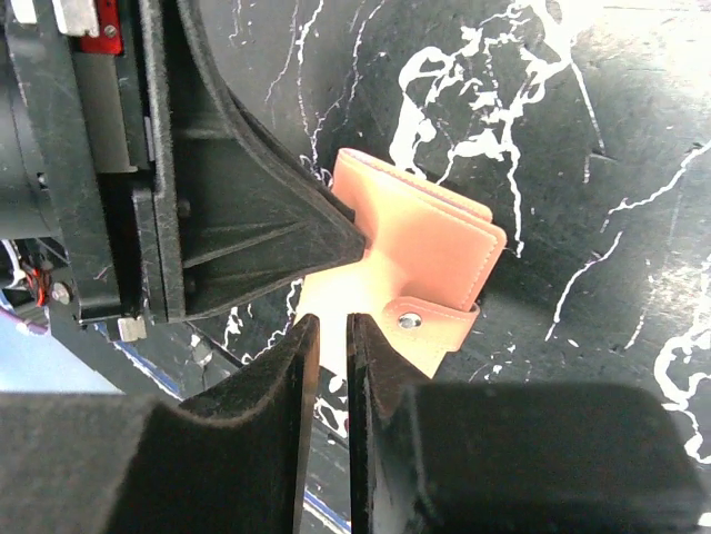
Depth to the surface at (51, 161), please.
Around 9.6 cm.
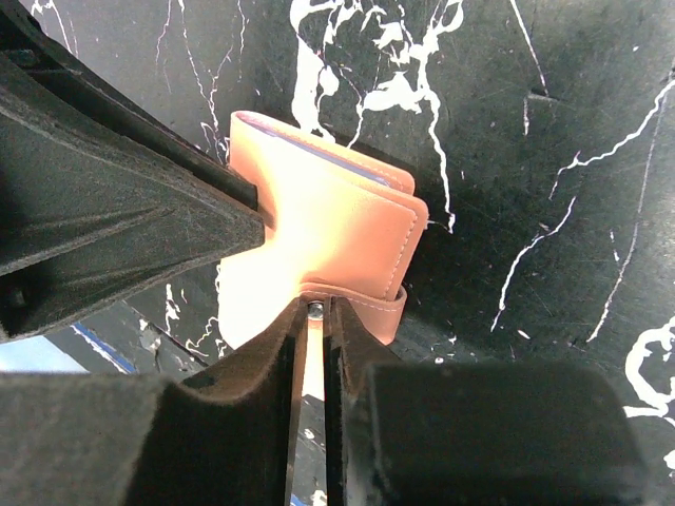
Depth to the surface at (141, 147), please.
Around 11.1 cm.
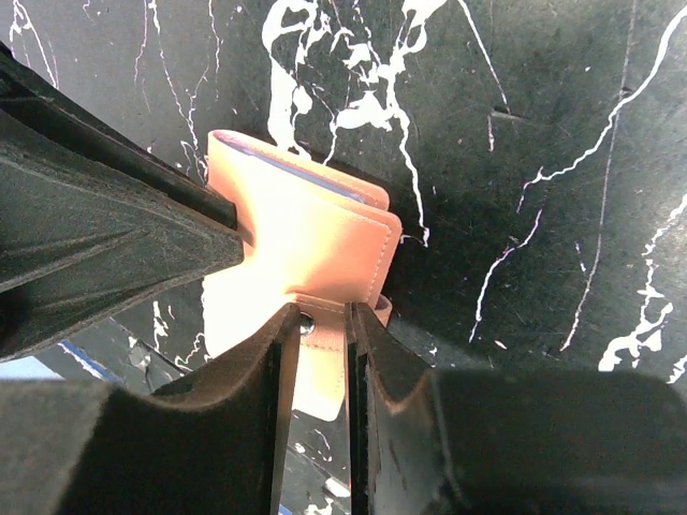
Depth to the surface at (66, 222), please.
Around 11.3 cm.
